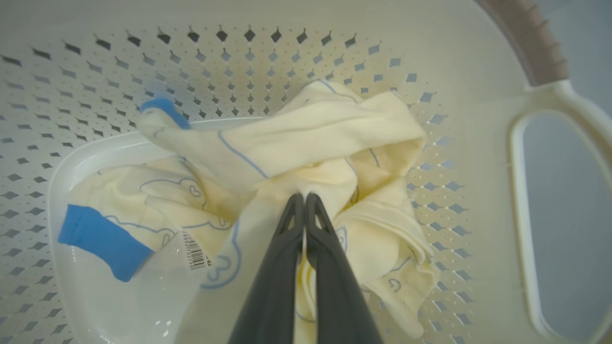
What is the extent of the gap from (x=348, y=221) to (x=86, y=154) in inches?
7.34

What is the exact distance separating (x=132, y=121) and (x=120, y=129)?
12 mm

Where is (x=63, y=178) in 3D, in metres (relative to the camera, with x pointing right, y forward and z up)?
(-0.181, 0.167, -0.010)

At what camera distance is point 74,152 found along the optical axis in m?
0.155

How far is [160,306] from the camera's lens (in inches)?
6.89

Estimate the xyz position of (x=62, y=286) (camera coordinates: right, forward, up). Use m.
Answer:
(-0.185, 0.167, -0.092)

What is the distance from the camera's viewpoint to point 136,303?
17.9 centimetres

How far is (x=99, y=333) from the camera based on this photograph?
7.01 inches

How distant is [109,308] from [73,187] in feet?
0.332

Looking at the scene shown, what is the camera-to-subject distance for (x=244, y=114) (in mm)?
163

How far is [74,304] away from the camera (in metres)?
0.171

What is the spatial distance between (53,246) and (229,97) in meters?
0.178

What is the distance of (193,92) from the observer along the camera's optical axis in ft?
0.430

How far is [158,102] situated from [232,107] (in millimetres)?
42

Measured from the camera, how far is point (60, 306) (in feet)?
0.532

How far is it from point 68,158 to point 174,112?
3.47 inches

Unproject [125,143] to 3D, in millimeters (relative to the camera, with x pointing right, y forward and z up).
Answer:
(-129, 164, 16)

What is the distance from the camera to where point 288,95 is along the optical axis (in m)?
0.144
